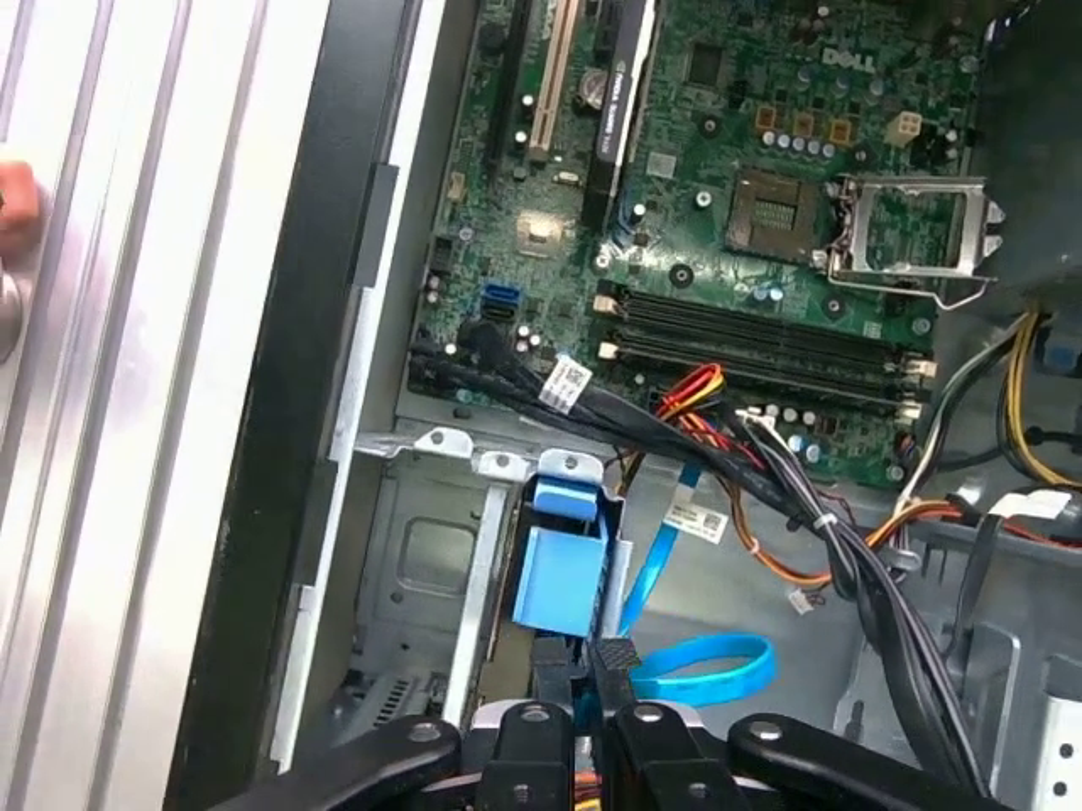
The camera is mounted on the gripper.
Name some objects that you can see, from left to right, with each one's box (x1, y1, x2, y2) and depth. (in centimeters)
black cable bundle: [411, 323, 989, 796], 21.5 cm
green motherboard: [418, 0, 981, 487], 32.4 cm
black memory slot: [485, 0, 533, 184], 32.0 cm
blue plastic drive caddy: [512, 476, 610, 637], 17.8 cm
black memory slot: [614, 335, 906, 412], 31.1 cm
black memory slot: [617, 289, 901, 373], 31.4 cm
metal CPU socket bracket: [813, 176, 1006, 309], 31.7 cm

